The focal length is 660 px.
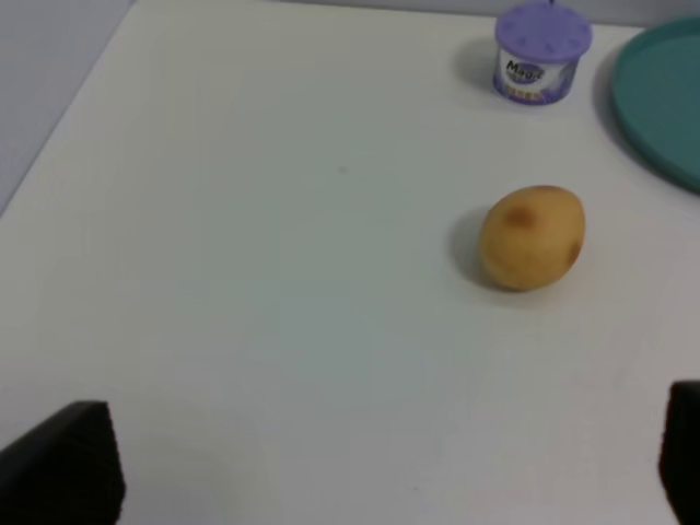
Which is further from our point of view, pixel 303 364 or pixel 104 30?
pixel 104 30

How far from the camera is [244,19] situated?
60.7 cm

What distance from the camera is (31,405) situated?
0.360 metres

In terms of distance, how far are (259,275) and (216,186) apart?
0.088 metres

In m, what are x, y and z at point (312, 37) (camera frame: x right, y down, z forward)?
(-0.039, -0.203, 0.592)

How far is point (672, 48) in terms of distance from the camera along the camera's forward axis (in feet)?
1.879

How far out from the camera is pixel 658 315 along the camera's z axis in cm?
40.9

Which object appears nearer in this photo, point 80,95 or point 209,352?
point 209,352

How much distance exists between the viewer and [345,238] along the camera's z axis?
0.442m

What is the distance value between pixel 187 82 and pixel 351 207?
19.2 centimetres

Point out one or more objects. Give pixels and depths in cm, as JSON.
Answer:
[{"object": "potato", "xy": [533, 236], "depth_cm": 37.3}]

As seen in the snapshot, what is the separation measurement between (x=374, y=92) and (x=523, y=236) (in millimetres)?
226

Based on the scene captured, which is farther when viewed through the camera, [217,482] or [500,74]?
[500,74]

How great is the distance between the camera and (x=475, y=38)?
0.598 metres

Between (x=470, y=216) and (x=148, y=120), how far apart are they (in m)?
0.257

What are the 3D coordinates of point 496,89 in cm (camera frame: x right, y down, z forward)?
(11.5, -14.6, 54.8)

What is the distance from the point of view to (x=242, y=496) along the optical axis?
0.332 m

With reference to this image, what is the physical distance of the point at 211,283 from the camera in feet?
1.365
